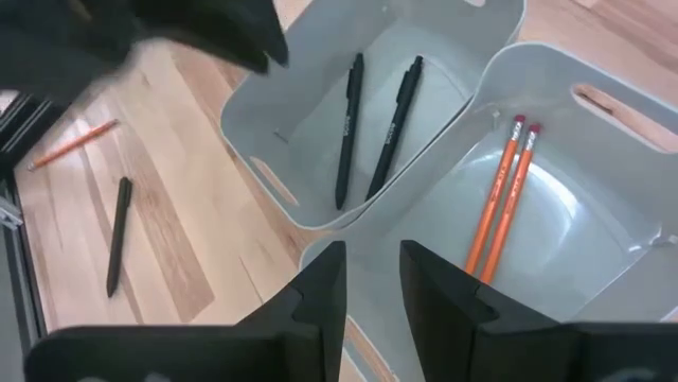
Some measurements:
> How deep is the black pen @ x=354, y=88 relative to the fingertips, in the gripper's pointing direction? Give it in cm. Digits only.
22.6
> Is the orange pencil @ x=506, y=215 left or right of the robot hand?
right
> how far do my fingers have to go to hit the pencil bin @ x=283, y=113, each way
Give it in cm.
6.1 left, 1.4 up and 21.9 forward
> How far forward is the orange pencil @ x=506, y=215, measured from the fingertips along where the gripper points? Give it in cm. Digits only.
11.9
